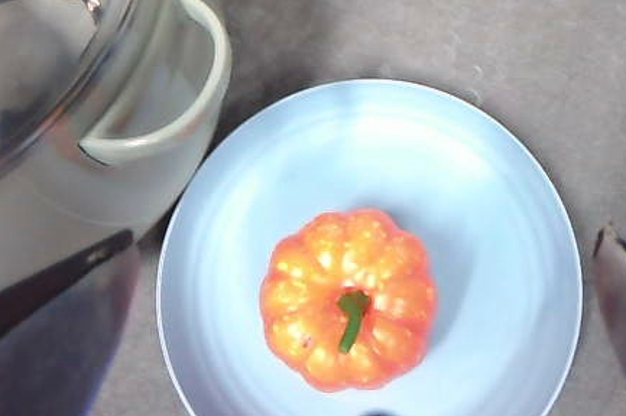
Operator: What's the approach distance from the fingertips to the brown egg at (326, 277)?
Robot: Not in this picture.
Operator: Where is the pumpkin at (346, 299) left-right relative to the gripper fingers, and how far?
Robot: Left: 0.9 centimeters.
Operator: At which pixel can you see the plate, and how far away, in centimeters?
Robot: (473, 184), 34.4 centimeters
